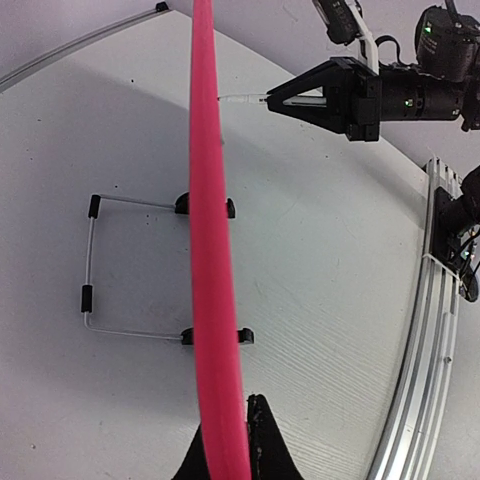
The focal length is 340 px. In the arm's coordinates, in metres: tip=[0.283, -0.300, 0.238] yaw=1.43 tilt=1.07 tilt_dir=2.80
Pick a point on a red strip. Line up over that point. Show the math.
Red strip: at (224, 432)
Spot straight below the gripper: (155, 420)
Gap right in the picture ≈ -0.018 m, ignoring height (the point only appears right of the landing spot because of the viewpoint)
Gap up in the picture ≈ -0.009 m
Picture right, in the arm's axes = (cos(yaw), sin(yaw)) = (cos(1.43), sin(1.43)) = (0.140, 0.990)
Picture up, in the arm's axes = (-sin(yaw), cos(yaw)) = (-0.990, 0.140)
Move = gap right * picture right + gap up * picture up = -0.018 * (0.140, 0.990) + (-0.009) * (-0.990, 0.140) = (0.006, -0.019) m
Goal = tip + move = (0.283, -0.300) + (0.006, -0.019) = (0.289, -0.319) m
Length of the move = sqrt(0.006^2 + (-0.019)^2) = 0.01992 m
Lined up before the move (within 0.02 m)? 0.01992 < 0.02, so yes
